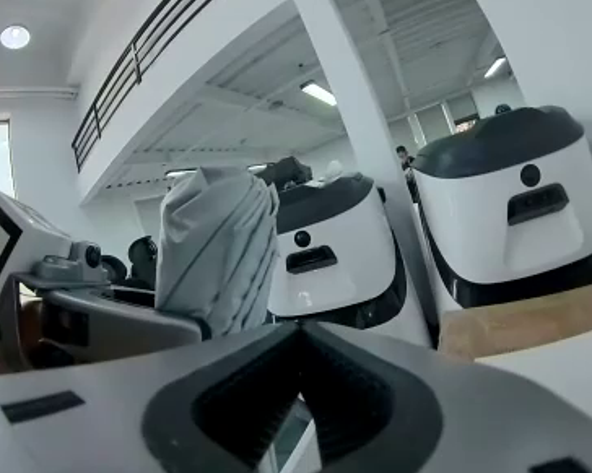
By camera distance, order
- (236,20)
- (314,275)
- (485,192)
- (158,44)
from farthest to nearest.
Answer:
(158,44), (236,20), (314,275), (485,192)

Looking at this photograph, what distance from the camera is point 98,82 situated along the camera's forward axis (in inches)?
111.17

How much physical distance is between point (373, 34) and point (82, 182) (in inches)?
194.12

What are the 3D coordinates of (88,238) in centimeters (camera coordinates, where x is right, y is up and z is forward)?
(-365.7, -14.9, 367.2)

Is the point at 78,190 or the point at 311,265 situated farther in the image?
the point at 78,190

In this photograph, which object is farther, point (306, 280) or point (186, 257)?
point (306, 280)

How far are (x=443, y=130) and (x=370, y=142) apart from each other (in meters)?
4.299

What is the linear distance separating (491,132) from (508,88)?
5761 millimetres

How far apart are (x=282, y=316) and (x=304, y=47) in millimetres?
2575

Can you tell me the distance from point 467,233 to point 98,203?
526.8 centimetres

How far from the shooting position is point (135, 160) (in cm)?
320.6

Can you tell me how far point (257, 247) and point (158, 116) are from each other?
2.730 metres

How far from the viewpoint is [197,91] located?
7.161 feet

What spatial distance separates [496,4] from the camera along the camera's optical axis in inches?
23.79

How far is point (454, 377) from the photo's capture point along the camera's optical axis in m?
0.058

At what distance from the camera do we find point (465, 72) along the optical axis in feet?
11.958

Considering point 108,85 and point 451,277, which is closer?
point 451,277

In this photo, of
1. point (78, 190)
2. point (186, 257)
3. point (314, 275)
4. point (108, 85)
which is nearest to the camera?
point (186, 257)

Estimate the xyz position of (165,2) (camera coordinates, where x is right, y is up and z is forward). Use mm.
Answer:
(-1515, 2516, 1804)

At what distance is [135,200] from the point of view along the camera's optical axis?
174.42 inches

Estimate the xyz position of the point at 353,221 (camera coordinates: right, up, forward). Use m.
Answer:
(0.173, 0.042, 0.724)

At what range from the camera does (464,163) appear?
50.5cm

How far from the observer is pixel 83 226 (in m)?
3.606
